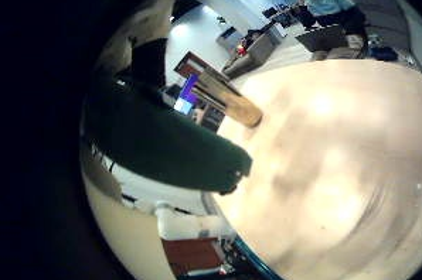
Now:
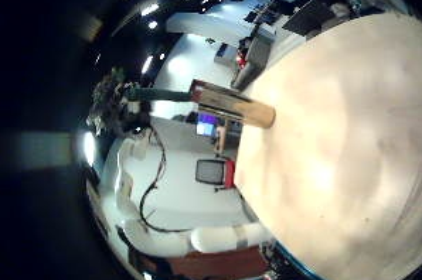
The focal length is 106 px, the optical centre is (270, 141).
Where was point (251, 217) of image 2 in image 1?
[208, 207]
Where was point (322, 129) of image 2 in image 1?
[301, 144]
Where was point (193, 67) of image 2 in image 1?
[194, 39]
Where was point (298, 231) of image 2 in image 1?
[260, 229]
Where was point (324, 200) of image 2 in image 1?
[290, 205]
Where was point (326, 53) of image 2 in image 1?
[326, 78]
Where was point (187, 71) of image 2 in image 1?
[187, 40]
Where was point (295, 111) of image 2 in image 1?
[281, 120]
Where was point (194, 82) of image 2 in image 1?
[188, 55]
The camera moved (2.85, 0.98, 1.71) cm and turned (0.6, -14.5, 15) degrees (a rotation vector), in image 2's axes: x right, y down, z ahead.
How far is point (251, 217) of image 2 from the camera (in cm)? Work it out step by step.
In image 1: (208, 207)
Lens distortion: too large to triangulate
Depth ≈ 165.2 cm
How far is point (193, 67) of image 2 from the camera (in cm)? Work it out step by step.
In image 1: (194, 39)
Lens distortion: too large to triangulate
Depth ≈ 280.8 cm
